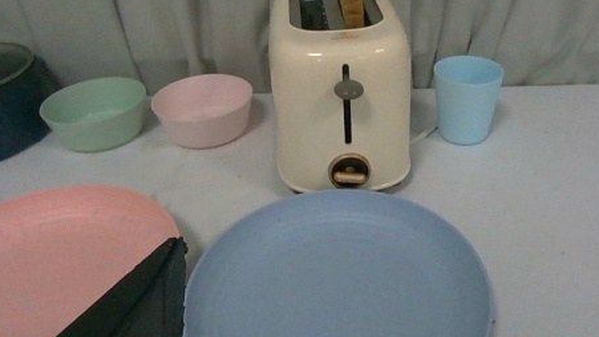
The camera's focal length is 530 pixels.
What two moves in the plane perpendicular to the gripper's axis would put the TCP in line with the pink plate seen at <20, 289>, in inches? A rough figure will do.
Move 11 inches left and 10 inches down.

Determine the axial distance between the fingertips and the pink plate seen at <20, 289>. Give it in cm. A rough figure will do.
About 22 centimetres along the axis.

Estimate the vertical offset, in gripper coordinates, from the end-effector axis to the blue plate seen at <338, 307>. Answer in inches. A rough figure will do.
Move the gripper 10 inches down.

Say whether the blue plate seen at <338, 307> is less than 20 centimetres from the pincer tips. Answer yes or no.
No

